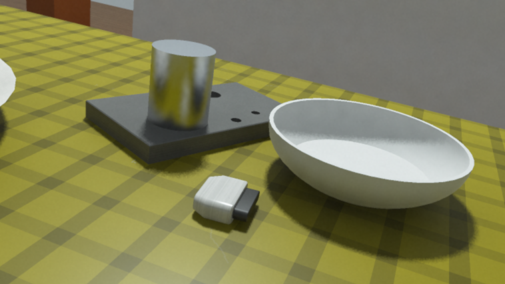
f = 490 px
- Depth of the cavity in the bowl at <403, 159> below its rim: 0.021 m
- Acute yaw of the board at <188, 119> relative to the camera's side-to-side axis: 43°
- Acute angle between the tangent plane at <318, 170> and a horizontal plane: 77°
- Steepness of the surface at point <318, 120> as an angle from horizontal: 56°
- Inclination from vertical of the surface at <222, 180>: 87°
